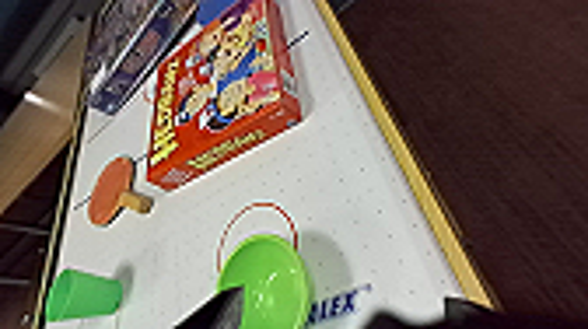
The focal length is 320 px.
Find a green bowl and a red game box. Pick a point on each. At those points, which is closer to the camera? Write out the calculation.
Green bowl: at (264, 267), depth ≈ 34.7 cm
Red game box: at (225, 106), depth ≈ 44.3 cm
Depths: 34.7 < 44.3
Closer: green bowl
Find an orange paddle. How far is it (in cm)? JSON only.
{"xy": [113, 197], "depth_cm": 62.6}
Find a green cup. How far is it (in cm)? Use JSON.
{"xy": [85, 295], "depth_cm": 46.7}
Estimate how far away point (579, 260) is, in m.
0.754
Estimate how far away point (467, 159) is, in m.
0.991
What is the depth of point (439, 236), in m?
0.259
